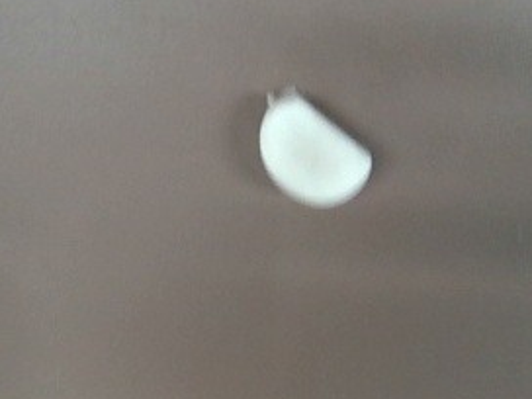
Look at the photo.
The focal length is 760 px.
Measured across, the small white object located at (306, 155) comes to 4.2cm.
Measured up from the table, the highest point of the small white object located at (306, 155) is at 3.5cm.
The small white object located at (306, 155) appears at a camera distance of 39.0cm.
